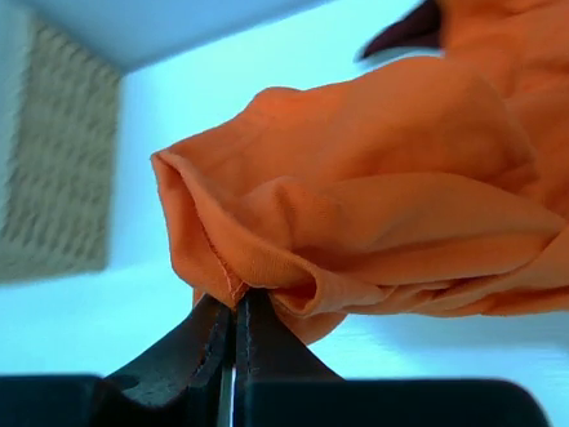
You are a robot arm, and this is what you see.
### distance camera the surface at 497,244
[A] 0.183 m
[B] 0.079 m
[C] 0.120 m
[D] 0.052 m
A

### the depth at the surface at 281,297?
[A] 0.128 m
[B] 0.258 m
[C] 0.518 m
A

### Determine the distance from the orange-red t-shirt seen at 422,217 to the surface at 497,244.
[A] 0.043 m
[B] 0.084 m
A

